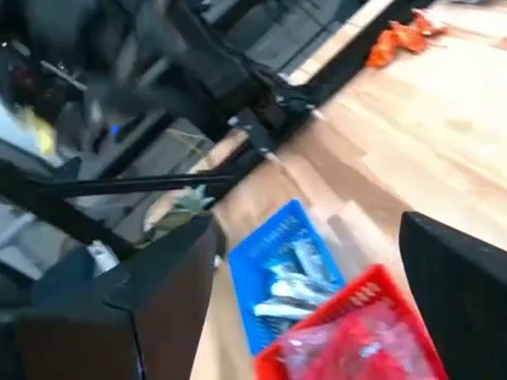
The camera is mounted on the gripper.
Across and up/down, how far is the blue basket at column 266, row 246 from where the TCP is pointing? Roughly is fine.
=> Go 0.02 metres left and 0.22 metres down.
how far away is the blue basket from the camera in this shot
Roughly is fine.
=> 0.50 metres, roughly.
